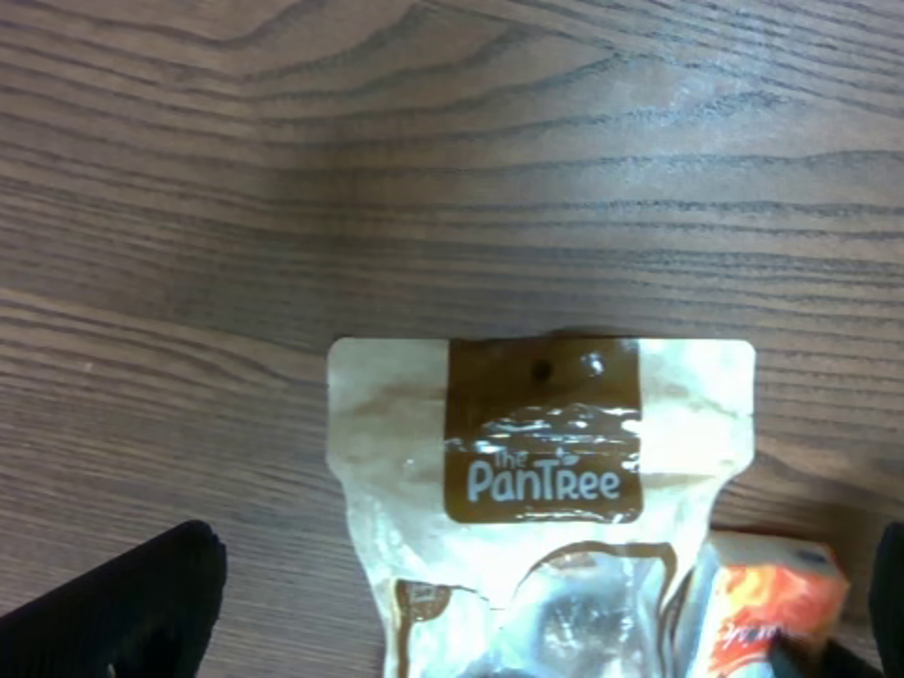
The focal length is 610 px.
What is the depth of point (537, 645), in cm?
24.6
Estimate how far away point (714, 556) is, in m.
0.230
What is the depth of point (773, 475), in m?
0.241
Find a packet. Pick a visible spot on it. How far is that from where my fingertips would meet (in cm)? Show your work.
Where the fingertips would meet: pixel (531, 557), depth: about 9.5 cm
Packet: pixel (767, 590), depth: about 22.8 cm
Forward = object depth - fingertip depth = 22.8 - 9.5 = 13.3 cm
Right of the fingertips: about 8.7 cm
Down from the fingertips: about 6.0 cm
Distance = sqrt(forward^2 + right^2 + down^2) = sqrt(13.3^2 + 8.7^2 + 6.0^2) = 17.0 cm
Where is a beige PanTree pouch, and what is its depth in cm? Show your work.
Pixel: (537, 454)
Opposite edges: (347, 507), (710, 507)
Apparent span = 710 - 347 = 363 px
True span: about 13.5 cm
Distance = focal length * true span / apparent span = 610 * 13.5 / 363 = 22.7 cm
